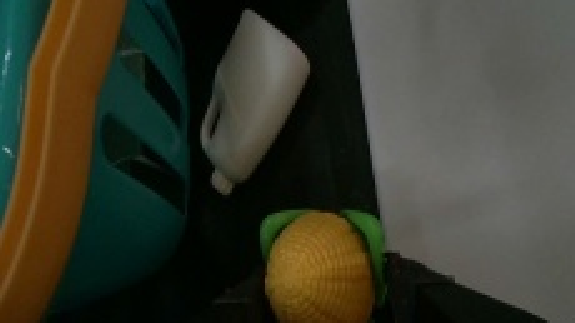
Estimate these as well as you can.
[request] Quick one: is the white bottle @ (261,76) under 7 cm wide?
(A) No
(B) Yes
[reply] (B) Yes
